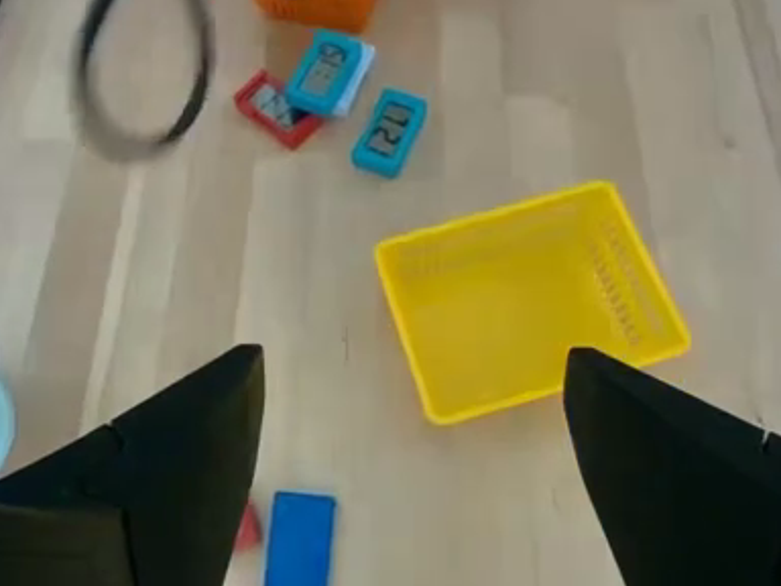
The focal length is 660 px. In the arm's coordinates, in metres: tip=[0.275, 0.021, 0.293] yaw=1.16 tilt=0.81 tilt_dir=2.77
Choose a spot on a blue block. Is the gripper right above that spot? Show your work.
Blue block: pixel (297, 554)
Spot straight below the gripper: (395, 526)
Gap right in the image ≈ -0.055 m
Gap up in the image ≈ -0.015 m
Image right, in the arm's axes = (cos(yaw), sin(yaw)) = (cos(1.16), sin(1.16)) = (0.399, 0.917)
Image up, in the arm's axes = (-sin(yaw), cos(yaw)) = (-0.917, 0.399)
Move = gap right * image right + gap up * image up = -0.055 * (0.399, 0.917) + (-0.015) * (-0.917, 0.399) = (-0.008, -0.056) m
New position = tip + move = (0.275, 0.021) + (-0.008, -0.056) = (0.267, -0.035) m
Length of the move = sqrt((-0.008)^2 + (-0.056)^2) = 0.057 m
Lined up (within 0.02 m)? 0.057 >= 0.02, so no
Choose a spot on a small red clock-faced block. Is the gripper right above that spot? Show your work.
Small red clock-faced block: pixel (289, 123)
Spot straight below the gripper: (395, 526)
Gap right in the image ≈ -0.069 m
Gap up in the image ≈ 0.276 m
Image right, in the arm's axes = (cos(yaw), sin(yaw)) = (cos(1.16), sin(1.16)) = (0.399, 0.917)
Image up, in the arm's axes = (-sin(yaw), cos(yaw)) = (-0.917, 0.399)
Move = gap right * image right + gap up * image up = -0.069 * (0.399, 0.917) + 0.276 * (-0.917, 0.399) = (-0.281, 0.047) m
New position = tip + move = (0.275, 0.021) + (-0.281, 0.047) = (-0.006, 0.068) m
Length of the move = sqrt((-0.281)^2 + 0.047^2) = 0.285 m
Lined up (within 0.02 m)? 0.285 >= 0.02, so no
